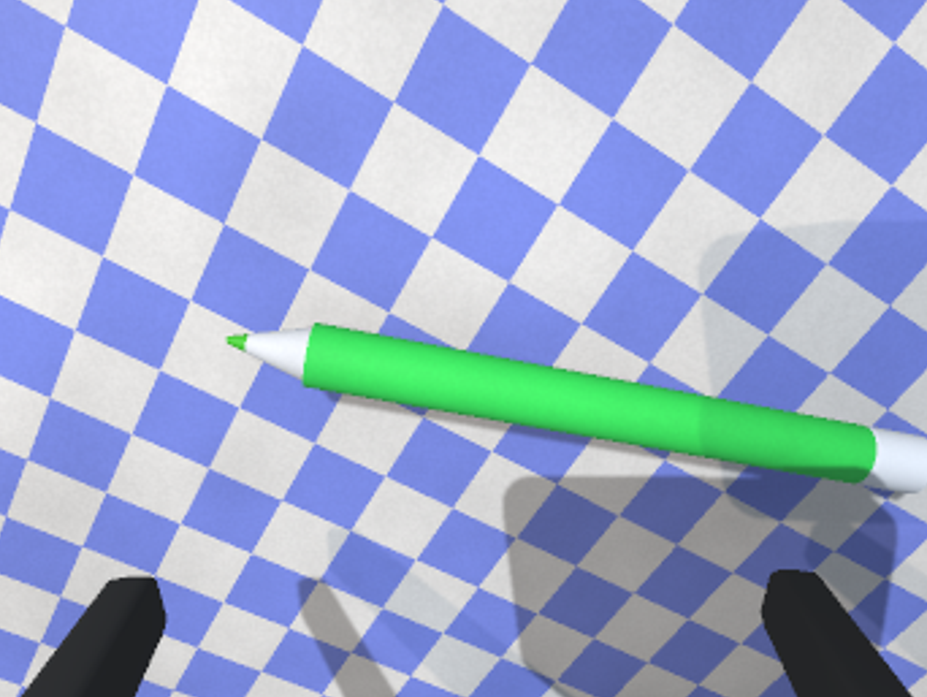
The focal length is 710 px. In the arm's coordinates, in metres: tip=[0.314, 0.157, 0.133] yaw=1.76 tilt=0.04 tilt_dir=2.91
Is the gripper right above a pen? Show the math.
Pen: pixel (592, 405)
Spot straight below the gripper: (460, 451)
Offset right in the image ≈ 0.022 m
Offset up in the image ≈ 0.015 m
Image right, in the arm's axes = (cos(yaw), sin(yaw)) = (cos(1.76), sin(1.76)) = (-0.188, 0.982)
Image up, in the arm's axes = (-sin(yaw), cos(yaw)) = (-0.982, -0.188)
Move = offset right · image right + offset up · image up = 0.022 · (-0.188, 0.982) + 0.015 · (-0.982, -0.188) = (-0.019, 0.019) m
Target = tip + move = (0.314, 0.157) + (-0.019, 0.019) = (0.295, 0.176) m
Distance to move = √((-0.019)² + 0.019²) = 0.027 m
Lined up (within 0.02 m)? 0.027 ≥ 0.02, so no
